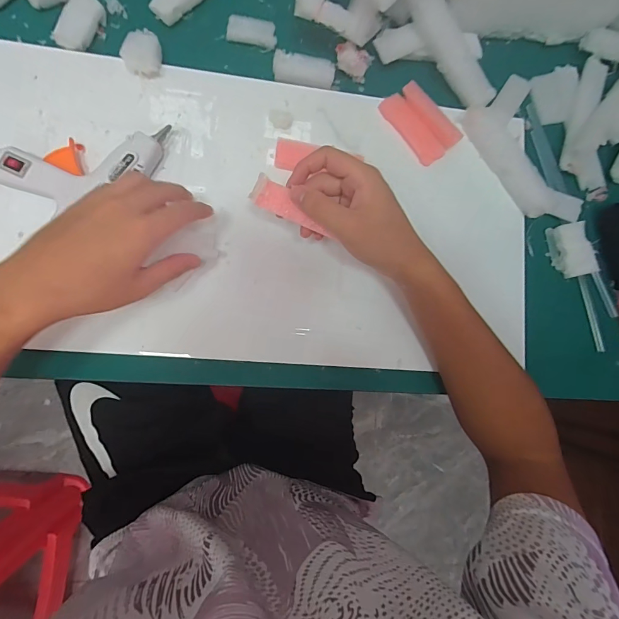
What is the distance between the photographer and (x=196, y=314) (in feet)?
1.18

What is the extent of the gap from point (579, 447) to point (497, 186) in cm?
102.7

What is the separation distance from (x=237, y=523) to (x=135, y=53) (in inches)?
18.49

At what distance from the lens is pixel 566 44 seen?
1.443ft

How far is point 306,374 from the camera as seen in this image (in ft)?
1.23

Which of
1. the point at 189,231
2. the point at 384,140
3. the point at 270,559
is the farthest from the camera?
the point at 384,140

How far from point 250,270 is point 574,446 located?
1.19 m

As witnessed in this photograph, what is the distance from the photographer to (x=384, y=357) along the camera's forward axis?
378 mm

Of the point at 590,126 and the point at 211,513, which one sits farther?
the point at 590,126

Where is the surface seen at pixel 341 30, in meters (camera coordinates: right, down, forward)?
(0.033, -0.282, 0.364)

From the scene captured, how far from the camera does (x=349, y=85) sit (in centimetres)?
40.9

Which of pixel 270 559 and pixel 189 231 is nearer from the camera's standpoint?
pixel 270 559

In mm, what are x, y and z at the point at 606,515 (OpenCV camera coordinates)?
(778, 540, 944)

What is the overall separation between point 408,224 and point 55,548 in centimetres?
111.3

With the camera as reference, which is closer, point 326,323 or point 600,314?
point 326,323

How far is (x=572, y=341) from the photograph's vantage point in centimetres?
44.0

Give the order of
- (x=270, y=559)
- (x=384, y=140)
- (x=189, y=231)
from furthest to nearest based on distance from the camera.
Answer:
(x=384, y=140) → (x=189, y=231) → (x=270, y=559)

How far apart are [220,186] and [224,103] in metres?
0.09

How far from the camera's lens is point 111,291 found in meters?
0.25

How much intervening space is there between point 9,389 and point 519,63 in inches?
53.33

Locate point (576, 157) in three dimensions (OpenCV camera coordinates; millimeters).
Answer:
(303, -173, 409)

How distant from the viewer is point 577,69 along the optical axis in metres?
0.44

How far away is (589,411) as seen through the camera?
1.00m
